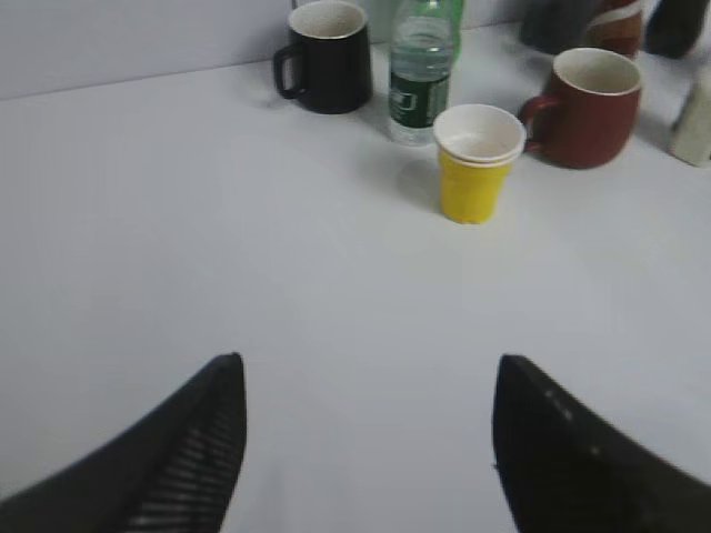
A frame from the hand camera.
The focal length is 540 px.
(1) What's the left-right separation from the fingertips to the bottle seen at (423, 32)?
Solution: 2.1 in to the right
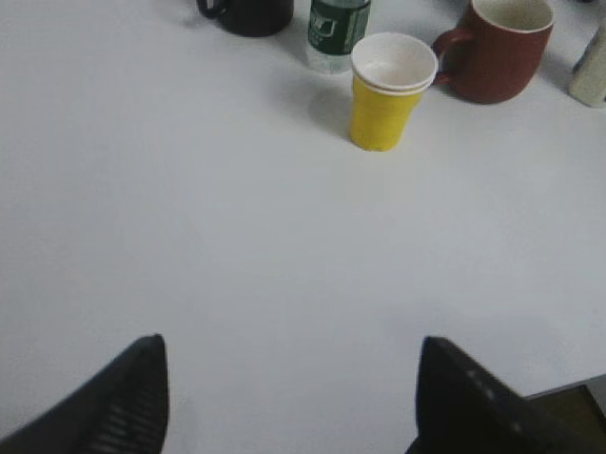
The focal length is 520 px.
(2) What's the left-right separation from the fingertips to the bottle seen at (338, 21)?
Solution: 2.0 in to the right
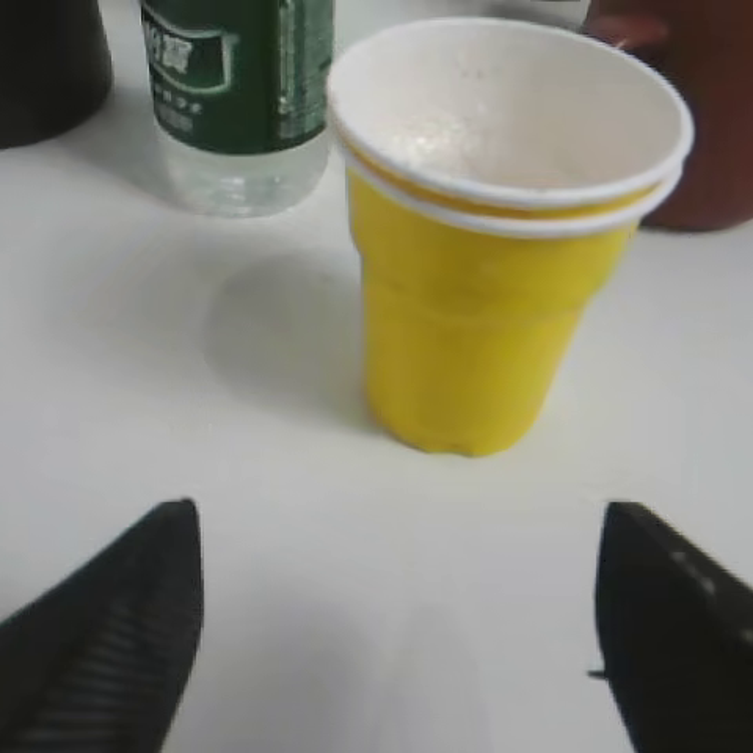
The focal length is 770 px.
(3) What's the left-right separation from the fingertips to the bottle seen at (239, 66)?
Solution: 1.7 in to the left
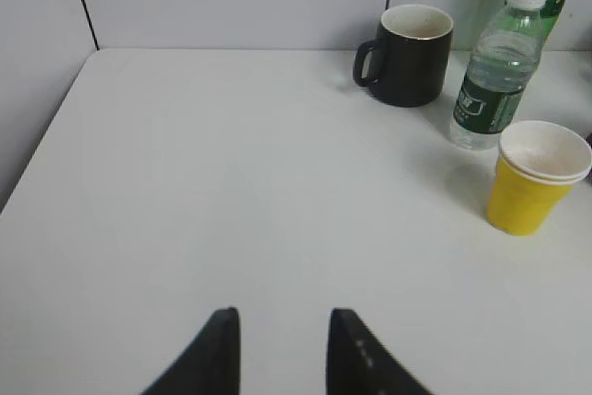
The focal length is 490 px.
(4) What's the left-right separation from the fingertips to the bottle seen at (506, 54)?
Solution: 8.3 in to the right
